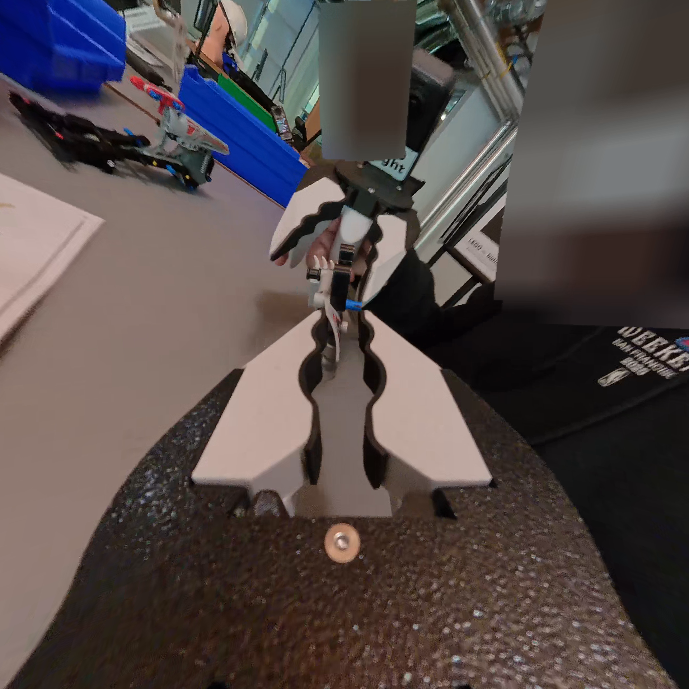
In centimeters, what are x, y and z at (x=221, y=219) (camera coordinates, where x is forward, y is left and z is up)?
(40.4, 17.2, 17.5)

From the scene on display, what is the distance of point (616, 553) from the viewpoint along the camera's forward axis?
14.9cm

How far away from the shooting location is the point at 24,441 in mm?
117

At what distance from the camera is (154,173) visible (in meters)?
0.37

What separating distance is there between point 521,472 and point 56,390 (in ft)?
0.63

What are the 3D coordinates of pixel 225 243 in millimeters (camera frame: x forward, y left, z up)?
(358, 147, 125)

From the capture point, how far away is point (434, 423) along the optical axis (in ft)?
0.25

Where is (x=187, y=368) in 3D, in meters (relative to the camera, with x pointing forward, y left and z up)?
(0.194, 0.105, -0.016)

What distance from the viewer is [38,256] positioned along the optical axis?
179mm

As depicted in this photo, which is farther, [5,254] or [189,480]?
[5,254]

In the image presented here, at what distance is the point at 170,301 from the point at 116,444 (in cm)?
12.5

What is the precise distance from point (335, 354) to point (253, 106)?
1.65m

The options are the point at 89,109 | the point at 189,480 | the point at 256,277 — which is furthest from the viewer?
the point at 89,109

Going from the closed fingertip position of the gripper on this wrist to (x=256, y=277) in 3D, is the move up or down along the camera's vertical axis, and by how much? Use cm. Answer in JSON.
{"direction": "up", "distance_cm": 6.6}

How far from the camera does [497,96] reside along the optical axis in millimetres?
3216

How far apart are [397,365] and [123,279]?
0.22 metres

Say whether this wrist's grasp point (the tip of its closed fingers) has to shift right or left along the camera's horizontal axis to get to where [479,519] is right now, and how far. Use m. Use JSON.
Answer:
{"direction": "right", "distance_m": 0.027}

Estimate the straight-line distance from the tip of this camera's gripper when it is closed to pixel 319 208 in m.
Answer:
0.10

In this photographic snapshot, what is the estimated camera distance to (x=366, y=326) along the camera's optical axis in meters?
0.12

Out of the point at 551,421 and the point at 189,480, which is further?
the point at 551,421

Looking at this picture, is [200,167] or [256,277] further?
[200,167]

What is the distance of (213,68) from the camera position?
210.5cm

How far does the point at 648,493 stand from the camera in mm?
152

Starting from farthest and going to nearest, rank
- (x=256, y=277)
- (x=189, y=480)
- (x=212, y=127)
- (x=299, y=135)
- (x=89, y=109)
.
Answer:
(x=299, y=135), (x=212, y=127), (x=89, y=109), (x=256, y=277), (x=189, y=480)

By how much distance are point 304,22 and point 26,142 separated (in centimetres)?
713.4

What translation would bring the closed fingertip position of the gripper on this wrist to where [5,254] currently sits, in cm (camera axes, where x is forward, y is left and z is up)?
(1.3, 19.4, 3.7)
